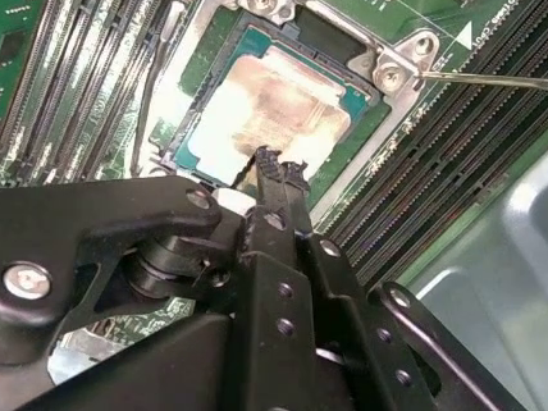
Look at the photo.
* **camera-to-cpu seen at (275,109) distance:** 162 mm
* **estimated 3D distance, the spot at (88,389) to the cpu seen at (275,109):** 117 mm
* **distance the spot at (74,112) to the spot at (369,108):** 97 mm
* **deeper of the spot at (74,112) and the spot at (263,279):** The spot at (74,112)
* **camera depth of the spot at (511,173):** 189 mm
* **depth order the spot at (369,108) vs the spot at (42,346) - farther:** The spot at (369,108)
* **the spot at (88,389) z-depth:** 60 mm
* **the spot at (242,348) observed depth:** 74 mm
